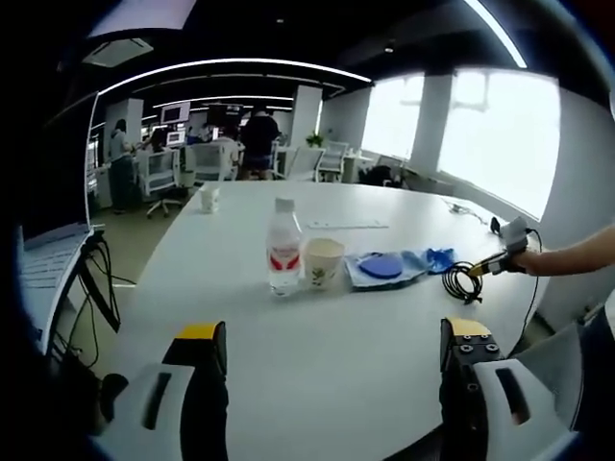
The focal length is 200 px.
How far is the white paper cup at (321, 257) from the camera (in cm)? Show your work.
Actual size ≈ 9.8 cm
Endpoints: (312, 288), (328, 238)
Size in the image = √((328 - 312)² + (288 - 238)²) = 52 px
Distance = focal length · actual size / size in the image = 200 · 9.8 / 52 = 37.7 cm
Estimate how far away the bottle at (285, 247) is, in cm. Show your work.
Actual size ≈ 4.9 cm
Endpoints: (267, 247), (299, 247)
Size in the image = 299 - 267 = 32 px
Distance = focal length · actual size / size in the image = 200 · 4.9 / 32 = 30.6 cm
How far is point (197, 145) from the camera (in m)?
1.953
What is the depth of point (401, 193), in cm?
126.6
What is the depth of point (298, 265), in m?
0.331
